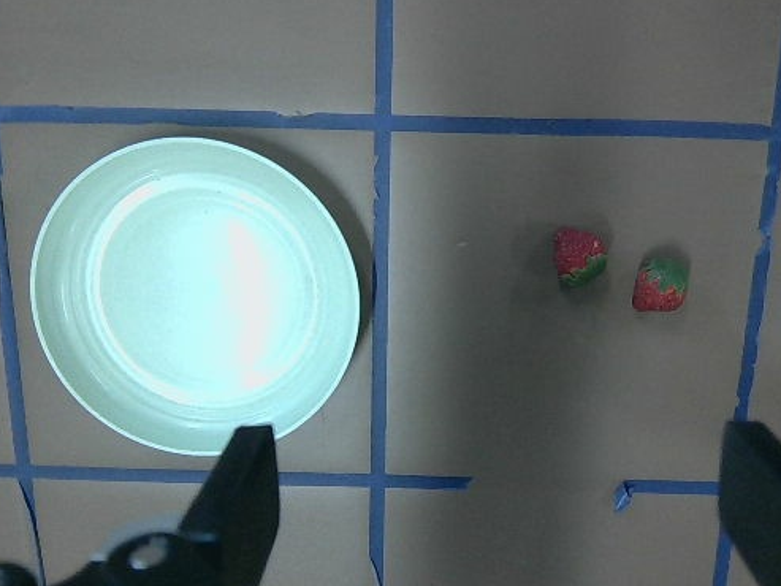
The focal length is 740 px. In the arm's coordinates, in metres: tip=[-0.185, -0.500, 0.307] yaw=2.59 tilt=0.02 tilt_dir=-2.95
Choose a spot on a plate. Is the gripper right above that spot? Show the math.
Plate: at (197, 300)
Going straight down, the gripper lands at: (465, 235)
Offset right in the picture ≈ -0.169 m
Offset up in the picture ≈ -0.038 m
Picture right, in the arm's axes = (cos(yaw), sin(yaw)) = (cos(2.59), sin(2.59)) = (-0.852, 0.524)
Picture up, in the arm's axes = (-sin(yaw), cos(yaw)) = (-0.524, -0.852)
Move = offset right * picture right + offset up * picture up = -0.169 * (-0.852, 0.524) + (-0.038) * (-0.524, -0.852) = (0.164, -0.056) m
Goal = tip + move = (-0.185, -0.500) + (0.164, -0.056) = (-0.021, -0.556) m
Length of the move = sqrt(0.164^2 + (-0.056)^2) = 0.173 m
Lined up (within 0.02 m)? 0.173 >= 0.02, so no
